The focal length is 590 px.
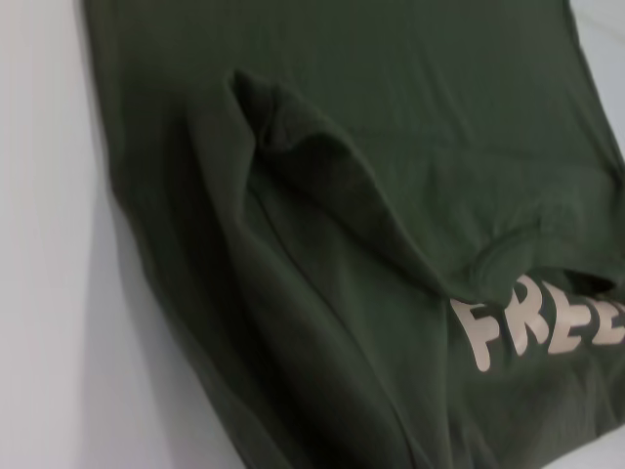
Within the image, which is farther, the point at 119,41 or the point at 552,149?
the point at 552,149

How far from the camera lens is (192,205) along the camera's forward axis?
0.799 ft

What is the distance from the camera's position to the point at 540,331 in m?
0.385

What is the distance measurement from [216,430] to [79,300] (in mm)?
69

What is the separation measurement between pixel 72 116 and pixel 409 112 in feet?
0.691

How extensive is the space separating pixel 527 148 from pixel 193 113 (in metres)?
0.288

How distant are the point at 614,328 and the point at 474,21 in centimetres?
25.4

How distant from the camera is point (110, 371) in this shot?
8.00 inches

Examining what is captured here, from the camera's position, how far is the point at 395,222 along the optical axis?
0.306 meters

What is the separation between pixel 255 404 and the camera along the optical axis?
0.233 meters

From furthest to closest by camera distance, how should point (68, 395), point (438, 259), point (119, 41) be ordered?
1. point (438, 259)
2. point (119, 41)
3. point (68, 395)

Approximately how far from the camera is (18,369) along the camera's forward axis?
185 mm

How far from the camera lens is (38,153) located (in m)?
0.211

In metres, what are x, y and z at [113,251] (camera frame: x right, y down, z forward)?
(-0.070, 0.005, 0.217)

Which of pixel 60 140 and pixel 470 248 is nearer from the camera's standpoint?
pixel 60 140

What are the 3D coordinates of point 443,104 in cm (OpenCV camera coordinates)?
(9.1, -8.9, 39.4)

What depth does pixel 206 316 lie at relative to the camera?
231 millimetres

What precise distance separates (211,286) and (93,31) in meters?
0.113

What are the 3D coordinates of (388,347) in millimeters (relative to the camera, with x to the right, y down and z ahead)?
(40, 53, 288)

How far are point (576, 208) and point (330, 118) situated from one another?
0.828ft

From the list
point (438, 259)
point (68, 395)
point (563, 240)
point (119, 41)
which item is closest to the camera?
point (68, 395)

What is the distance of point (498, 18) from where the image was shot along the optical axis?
0.491 m
